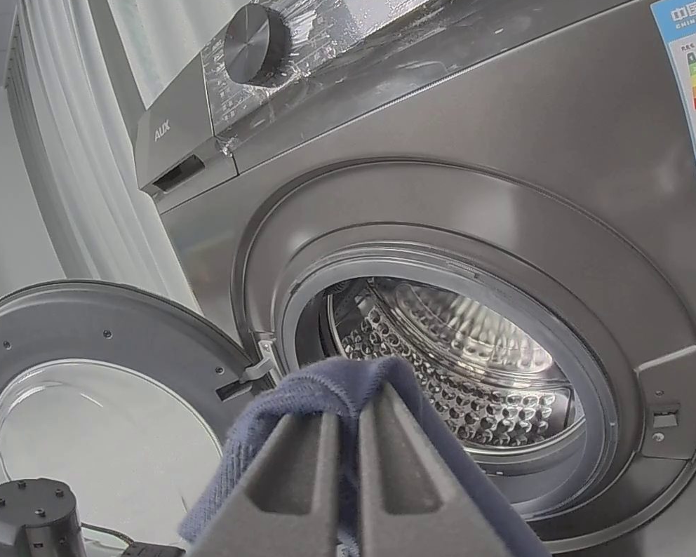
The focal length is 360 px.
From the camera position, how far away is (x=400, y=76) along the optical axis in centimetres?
18.4

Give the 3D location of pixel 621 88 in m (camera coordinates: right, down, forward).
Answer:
(0.130, -0.080, 0.129)

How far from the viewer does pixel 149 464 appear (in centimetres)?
39.2

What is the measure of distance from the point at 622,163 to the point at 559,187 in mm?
35

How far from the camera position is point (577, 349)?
215 millimetres

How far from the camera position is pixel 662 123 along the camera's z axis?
126 millimetres

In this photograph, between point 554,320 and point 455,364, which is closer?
point 554,320

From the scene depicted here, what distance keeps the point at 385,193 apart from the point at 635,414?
237mm

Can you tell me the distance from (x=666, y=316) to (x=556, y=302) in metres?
0.067

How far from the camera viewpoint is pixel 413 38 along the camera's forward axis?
16.6cm

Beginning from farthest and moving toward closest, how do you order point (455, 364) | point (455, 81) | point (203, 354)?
1. point (455, 364)
2. point (203, 354)
3. point (455, 81)

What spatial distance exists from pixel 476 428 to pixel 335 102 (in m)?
0.523

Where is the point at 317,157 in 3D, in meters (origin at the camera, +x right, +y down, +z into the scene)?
(-0.022, -0.085, 0.248)

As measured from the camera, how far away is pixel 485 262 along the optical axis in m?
0.228

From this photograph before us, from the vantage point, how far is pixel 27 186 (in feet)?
9.957

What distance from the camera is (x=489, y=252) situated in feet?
0.738

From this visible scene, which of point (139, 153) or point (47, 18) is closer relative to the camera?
point (139, 153)

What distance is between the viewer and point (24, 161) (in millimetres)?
2963

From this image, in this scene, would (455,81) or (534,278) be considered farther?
(534,278)

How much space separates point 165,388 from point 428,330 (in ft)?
1.457

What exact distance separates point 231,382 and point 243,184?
23.3cm

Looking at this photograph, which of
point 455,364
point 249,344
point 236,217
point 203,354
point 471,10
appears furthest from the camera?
point 455,364

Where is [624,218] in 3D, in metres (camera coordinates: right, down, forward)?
(0.143, -0.023, 0.160)
